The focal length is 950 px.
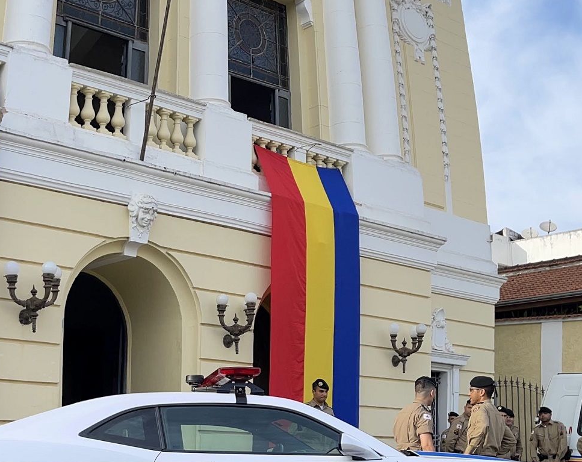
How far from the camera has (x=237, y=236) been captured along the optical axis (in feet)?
42.2

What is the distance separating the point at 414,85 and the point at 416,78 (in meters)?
0.16

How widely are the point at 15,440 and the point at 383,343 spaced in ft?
28.2

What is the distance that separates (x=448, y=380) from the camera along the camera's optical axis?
17212 millimetres

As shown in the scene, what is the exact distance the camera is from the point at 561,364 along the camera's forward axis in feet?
77.1

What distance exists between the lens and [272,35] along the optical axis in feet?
51.8

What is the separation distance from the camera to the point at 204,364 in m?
12.2

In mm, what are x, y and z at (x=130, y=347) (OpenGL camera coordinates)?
(-2204, -1591, -13091)

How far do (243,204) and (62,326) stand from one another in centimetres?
320

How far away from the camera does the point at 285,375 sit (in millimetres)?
12554

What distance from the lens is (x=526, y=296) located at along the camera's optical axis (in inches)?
1039

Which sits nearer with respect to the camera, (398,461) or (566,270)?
(398,461)

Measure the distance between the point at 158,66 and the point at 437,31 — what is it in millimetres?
8175

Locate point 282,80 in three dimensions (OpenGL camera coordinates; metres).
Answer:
(-0.14, 2.49, -15.71)

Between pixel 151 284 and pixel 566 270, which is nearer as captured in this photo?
pixel 151 284

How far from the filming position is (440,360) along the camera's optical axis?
674 inches

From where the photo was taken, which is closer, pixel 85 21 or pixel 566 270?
pixel 85 21

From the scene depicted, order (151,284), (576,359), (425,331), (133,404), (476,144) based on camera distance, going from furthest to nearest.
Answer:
1. (576,359)
2. (476,144)
3. (425,331)
4. (151,284)
5. (133,404)

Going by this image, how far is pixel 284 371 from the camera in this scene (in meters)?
12.6

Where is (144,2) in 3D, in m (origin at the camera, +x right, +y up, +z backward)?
(-2.22, 3.47, -14.18)

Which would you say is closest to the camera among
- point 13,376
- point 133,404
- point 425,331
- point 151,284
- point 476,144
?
point 133,404

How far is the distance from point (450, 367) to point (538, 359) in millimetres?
7376

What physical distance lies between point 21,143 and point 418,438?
5.43 metres
